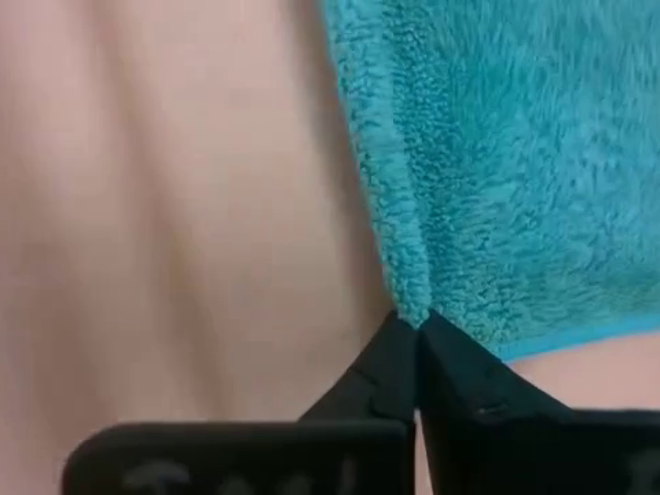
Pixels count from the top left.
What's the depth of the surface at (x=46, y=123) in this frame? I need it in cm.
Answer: 9.6 cm
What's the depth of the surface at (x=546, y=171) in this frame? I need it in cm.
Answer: 11.0 cm
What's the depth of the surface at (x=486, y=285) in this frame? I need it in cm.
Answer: 11.1 cm
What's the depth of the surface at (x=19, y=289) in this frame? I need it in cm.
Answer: 9.6 cm
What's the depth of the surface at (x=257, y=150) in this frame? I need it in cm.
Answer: 10.1 cm
